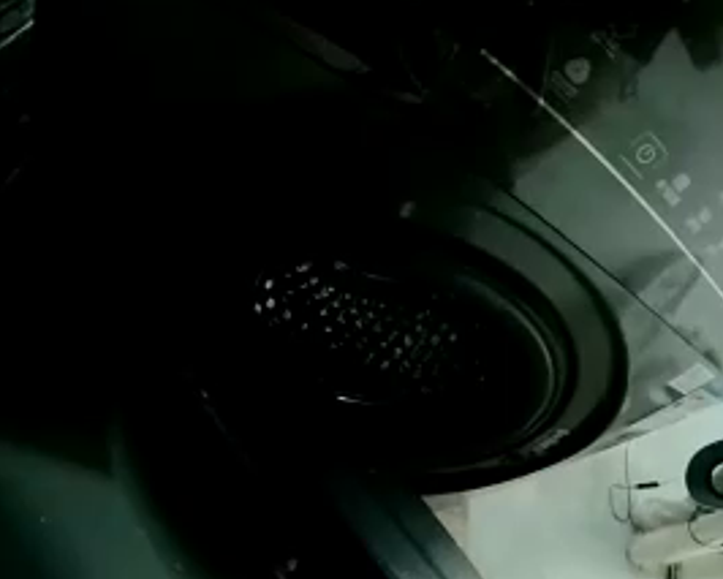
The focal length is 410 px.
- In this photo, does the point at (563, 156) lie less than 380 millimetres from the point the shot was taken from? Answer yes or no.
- Yes.
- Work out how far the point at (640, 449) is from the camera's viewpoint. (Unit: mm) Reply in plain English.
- The point at (640, 449) has a depth from the camera of 1929 millimetres.
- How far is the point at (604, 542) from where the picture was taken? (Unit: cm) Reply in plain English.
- The estimated depth of the point at (604, 542) from the camera is 139.3 centimetres.
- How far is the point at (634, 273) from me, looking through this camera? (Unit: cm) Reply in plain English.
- The point at (634, 273) has a depth from the camera of 21.1 centimetres.
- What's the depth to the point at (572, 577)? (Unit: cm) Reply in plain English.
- The point at (572, 577) has a depth from the camera of 119.1 centimetres.
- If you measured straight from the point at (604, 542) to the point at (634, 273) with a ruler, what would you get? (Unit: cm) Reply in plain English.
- Taking depth into account, the point at (604, 542) and the point at (634, 273) are 187.6 centimetres apart.
